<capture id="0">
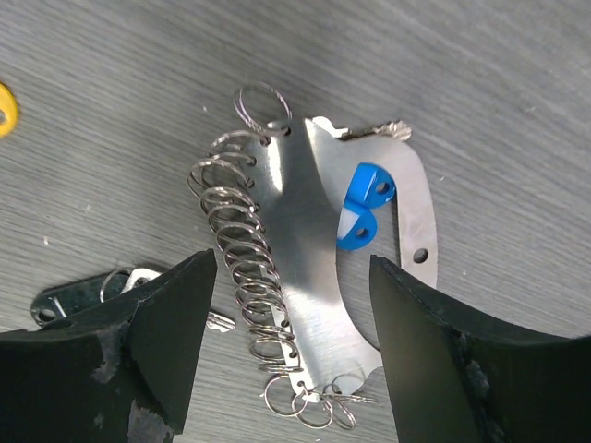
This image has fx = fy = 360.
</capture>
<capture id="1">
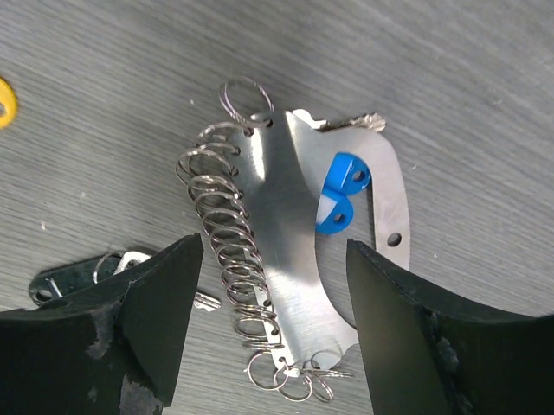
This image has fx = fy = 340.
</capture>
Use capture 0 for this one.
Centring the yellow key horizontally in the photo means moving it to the right.
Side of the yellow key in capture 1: left.
